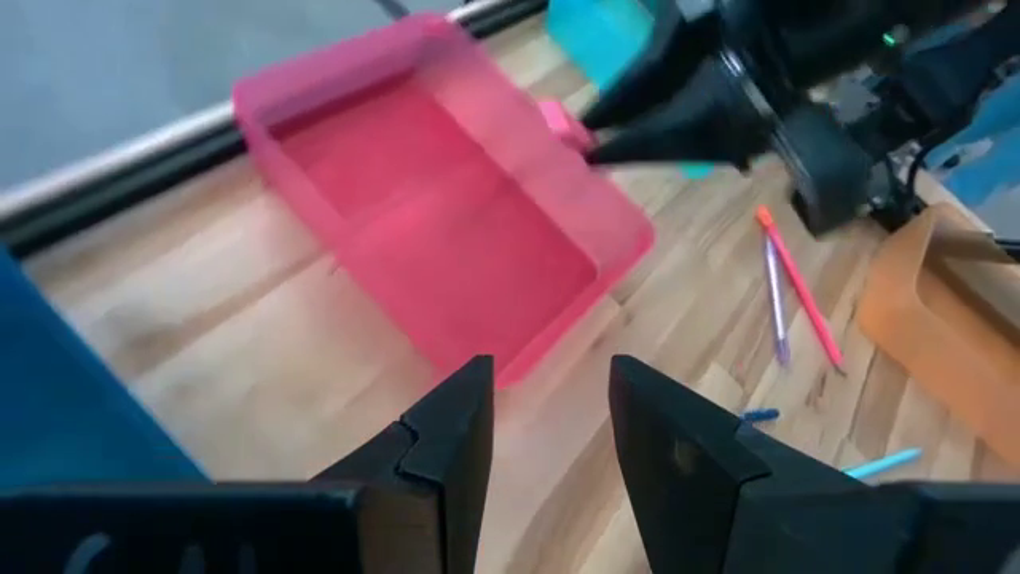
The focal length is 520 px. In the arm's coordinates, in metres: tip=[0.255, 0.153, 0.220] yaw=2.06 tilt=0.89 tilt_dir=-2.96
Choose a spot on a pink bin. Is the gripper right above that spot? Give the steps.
Pink bin: pixel (469, 220)
Spot straight below the gripper: (394, 498)
Offset right in the image ≈ 0.037 m
Offset up in the image ≈ 0.207 m
Image right, in the arm's axes = (cos(yaw), sin(yaw)) = (cos(2.06), sin(2.06)) = (-0.470, 0.883)
Image up, in the arm's axes = (-sin(yaw), cos(yaw)) = (-0.883, -0.470)
Move = offset right × image right + offset up × image up = 0.037 × (-0.470, 0.883) + 0.207 × (-0.883, -0.470) = (-0.200, -0.065) m
Goal = tip + move = (0.255, 0.153) + (-0.200, -0.065) = (0.055, 0.088) m
Length of the move = √((-0.200)² + (-0.065)²) = 0.210 m
Lined up (within 0.02 m)? 0.210 ≥ 0.02, so no
